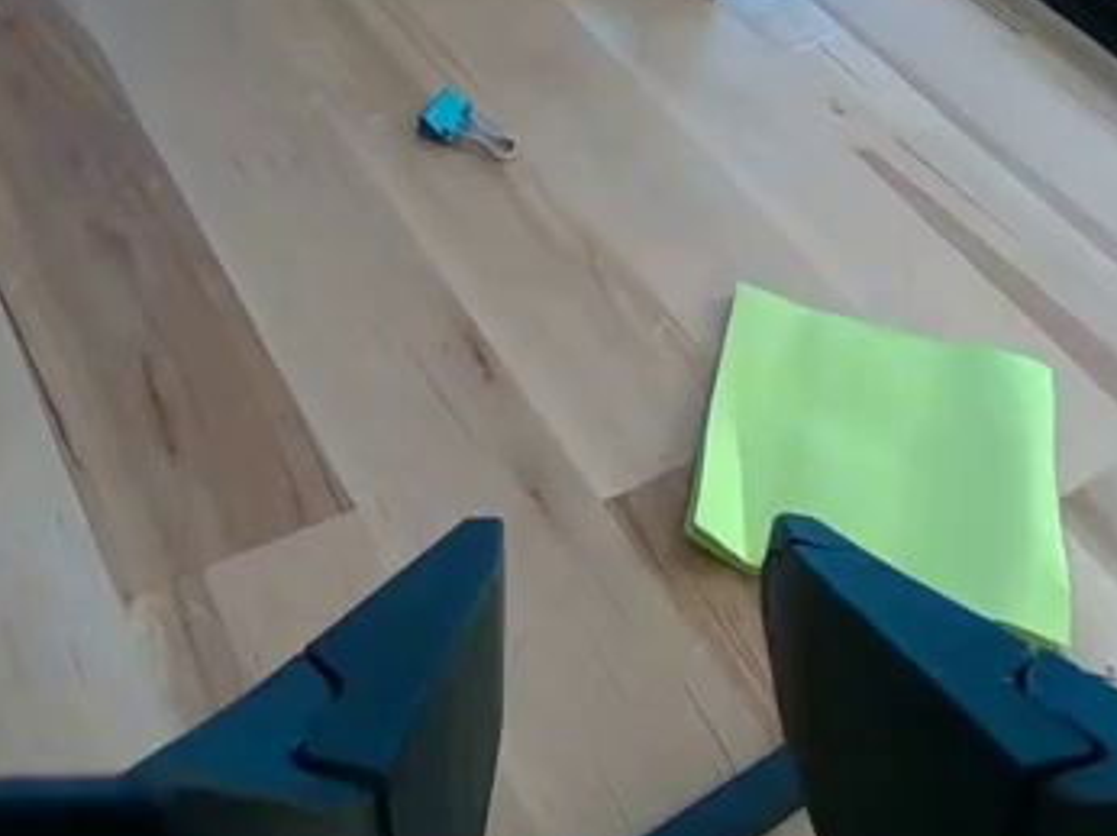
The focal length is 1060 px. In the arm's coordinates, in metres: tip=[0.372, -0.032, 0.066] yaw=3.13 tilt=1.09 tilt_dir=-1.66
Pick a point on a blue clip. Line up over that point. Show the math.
Blue clip: pixel (453, 117)
Spot straight below the gripper: (542, 822)
Offset right in the picture ~ -0.026 m
Offset up in the picture ~ 0.172 m
Picture right, in the arm's axes = (cos(yaw), sin(yaw)) = (cos(3.13), sin(3.13)) = (-1.000, 0.012)
Picture up, in the arm's axes = (-sin(yaw), cos(yaw)) = (-0.012, -1.000)
Move = offset right * picture right + offset up * picture up = -0.026 * (-1.000, 0.012) + 0.172 * (-0.012, -1.000) = (0.024, -0.172) m
Goal = tip + move = (0.372, -0.032) + (0.024, -0.172) = (0.396, -0.204) m
Distance to move = sqrt(0.024**2 + (-0.172)**2) = 0.174 m
Lined up already (within 0.02 m)? 0.174 >= 0.02, so no
